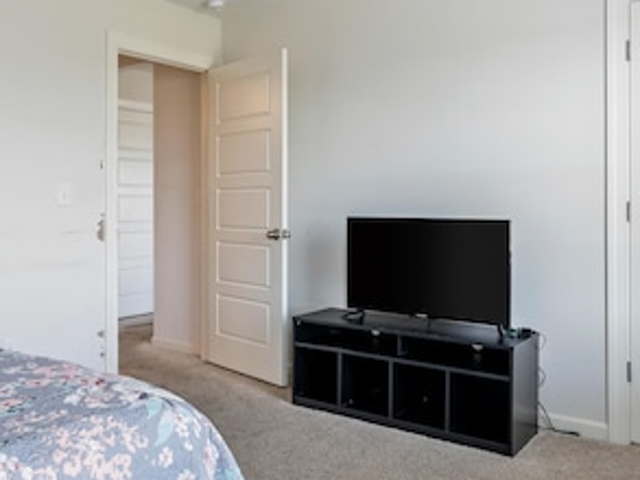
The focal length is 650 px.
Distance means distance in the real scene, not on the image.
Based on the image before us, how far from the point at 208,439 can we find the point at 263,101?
2809mm

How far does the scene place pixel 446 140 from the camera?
3535 millimetres

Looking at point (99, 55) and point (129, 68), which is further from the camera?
point (129, 68)

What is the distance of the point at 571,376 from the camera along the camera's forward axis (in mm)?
3281

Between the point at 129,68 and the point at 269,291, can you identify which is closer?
the point at 269,291

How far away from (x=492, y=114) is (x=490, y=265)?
799 mm

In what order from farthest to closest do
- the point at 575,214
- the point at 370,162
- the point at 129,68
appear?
1. the point at 129,68
2. the point at 370,162
3. the point at 575,214

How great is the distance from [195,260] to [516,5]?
2791 millimetres

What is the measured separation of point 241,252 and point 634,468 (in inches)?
93.6

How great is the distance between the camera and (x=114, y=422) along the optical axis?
1303 mm

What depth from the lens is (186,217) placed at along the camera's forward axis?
191 inches

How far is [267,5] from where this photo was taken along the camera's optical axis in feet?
13.7

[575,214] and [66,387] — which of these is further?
[575,214]

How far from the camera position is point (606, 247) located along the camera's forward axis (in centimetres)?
313

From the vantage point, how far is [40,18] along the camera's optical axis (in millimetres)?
3298

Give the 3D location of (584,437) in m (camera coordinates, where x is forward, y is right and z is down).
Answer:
(3.24, 1.24, 0.93)

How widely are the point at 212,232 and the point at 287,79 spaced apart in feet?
3.74

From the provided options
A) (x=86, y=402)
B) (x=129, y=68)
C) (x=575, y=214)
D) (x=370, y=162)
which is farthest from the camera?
(x=129, y=68)

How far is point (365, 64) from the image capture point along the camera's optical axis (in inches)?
149

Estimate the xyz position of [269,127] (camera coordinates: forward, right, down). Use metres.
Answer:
(3.89, -0.31, -0.69)

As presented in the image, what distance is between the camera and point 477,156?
3.45 m

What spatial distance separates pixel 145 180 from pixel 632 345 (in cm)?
471

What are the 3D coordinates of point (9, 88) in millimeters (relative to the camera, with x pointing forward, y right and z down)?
(3175, -1591, -779)
